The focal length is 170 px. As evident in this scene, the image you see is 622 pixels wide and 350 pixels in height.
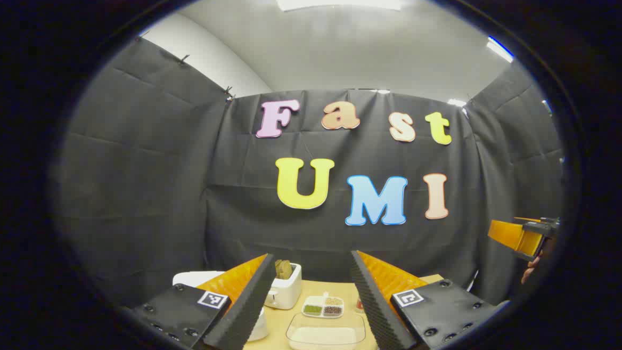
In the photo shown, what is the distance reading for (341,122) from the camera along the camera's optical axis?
1.073 metres

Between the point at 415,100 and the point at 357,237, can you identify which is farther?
the point at 415,100

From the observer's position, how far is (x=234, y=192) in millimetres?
1059

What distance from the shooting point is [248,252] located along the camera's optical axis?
0.958 meters

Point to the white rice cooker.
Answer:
(189, 278)

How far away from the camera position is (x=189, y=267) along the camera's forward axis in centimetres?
78.5

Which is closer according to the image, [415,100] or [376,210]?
[376,210]

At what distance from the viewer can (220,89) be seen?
1176 millimetres

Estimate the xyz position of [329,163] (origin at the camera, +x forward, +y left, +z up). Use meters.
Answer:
(1.018, -0.111, 0.081)

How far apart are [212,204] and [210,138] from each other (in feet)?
1.876

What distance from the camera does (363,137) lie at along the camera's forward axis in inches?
40.02

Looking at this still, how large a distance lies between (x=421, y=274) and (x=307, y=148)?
1245 mm

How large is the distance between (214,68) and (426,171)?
2496 mm

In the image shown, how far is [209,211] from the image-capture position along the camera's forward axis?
41.21 inches

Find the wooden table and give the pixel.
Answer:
[277,349]

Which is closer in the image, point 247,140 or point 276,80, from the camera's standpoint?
point 247,140

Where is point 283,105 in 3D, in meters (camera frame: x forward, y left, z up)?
(1.173, 0.206, 0.599)

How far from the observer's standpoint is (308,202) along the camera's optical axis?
3.239 ft

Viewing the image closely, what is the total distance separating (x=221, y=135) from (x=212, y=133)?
0.074 metres
